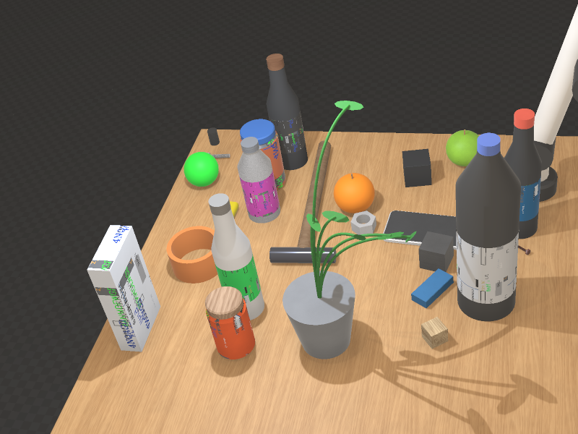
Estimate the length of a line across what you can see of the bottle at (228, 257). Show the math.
Physical size ≈ 5.8 cm
Endpoints: (214, 261), (252, 252)
Size in pixels = √((252 - 214)² + (261 - 252)²) = 39 px
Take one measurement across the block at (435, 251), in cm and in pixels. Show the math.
Physical size ≈ 6.1 cm
Endpoints: (432, 270), (439, 234)
Size in pixels = √((439 - 432)² + (270 - 234)²) = 37 px
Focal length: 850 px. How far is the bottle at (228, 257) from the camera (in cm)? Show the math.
Depth = focal length × physical size / size in pixels = 850 × 5.8 / 39 = 126.4 cm
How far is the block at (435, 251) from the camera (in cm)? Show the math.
Depth = focal length × physical size / size in pixels = 850 × 6.1 / 37 = 140.1 cm
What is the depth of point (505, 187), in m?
1.133
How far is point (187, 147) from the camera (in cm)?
298.5
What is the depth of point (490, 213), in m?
1.145
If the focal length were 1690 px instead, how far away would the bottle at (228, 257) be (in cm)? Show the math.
Depth = focal length × physical size / size in pixels = 1690 × 5.8 / 39 = 251.3 cm
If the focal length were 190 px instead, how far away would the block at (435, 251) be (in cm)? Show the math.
Depth = focal length × physical size / size in pixels = 190 × 6.1 / 37 = 31.3 cm
